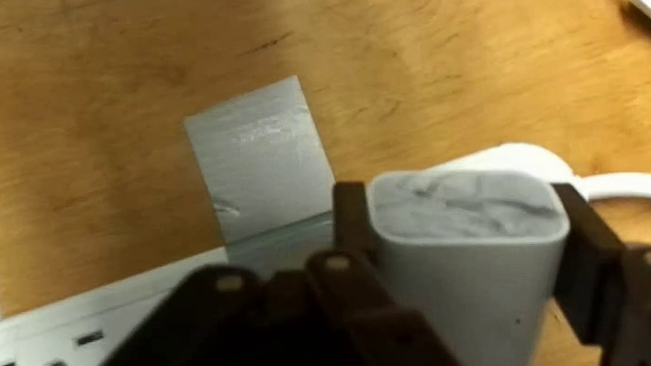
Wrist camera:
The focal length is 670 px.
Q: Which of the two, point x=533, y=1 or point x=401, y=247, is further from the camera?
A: point x=533, y=1
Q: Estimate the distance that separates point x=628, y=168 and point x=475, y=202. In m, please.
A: 0.146 m
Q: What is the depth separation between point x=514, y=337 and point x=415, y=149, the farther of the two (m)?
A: 0.110 m
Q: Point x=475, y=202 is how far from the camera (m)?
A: 0.148 m
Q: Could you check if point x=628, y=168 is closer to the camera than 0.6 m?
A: yep
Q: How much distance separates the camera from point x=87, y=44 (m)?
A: 0.264 m
